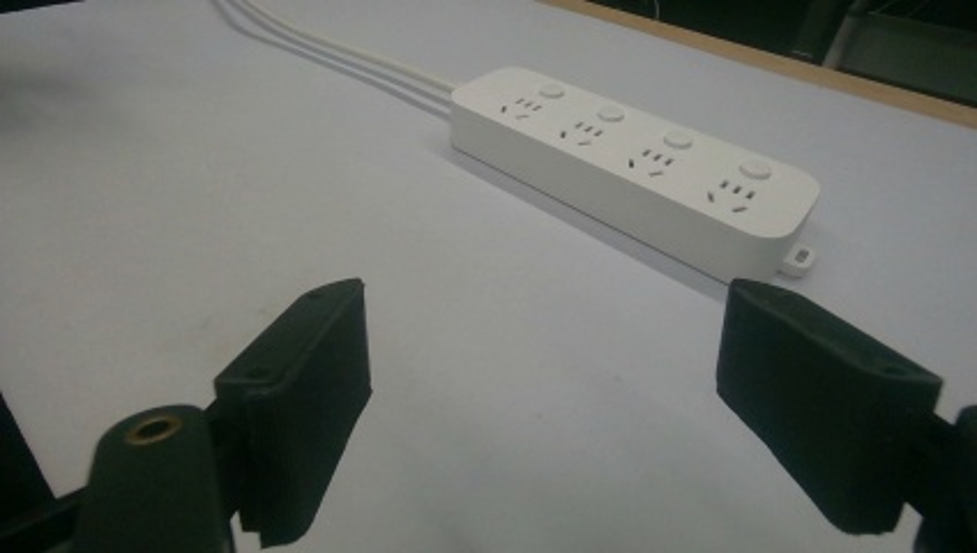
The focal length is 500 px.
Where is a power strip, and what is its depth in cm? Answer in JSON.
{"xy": [703, 199], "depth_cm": 22.8}
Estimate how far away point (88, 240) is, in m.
0.24
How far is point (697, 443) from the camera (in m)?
0.18
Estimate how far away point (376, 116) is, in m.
0.34
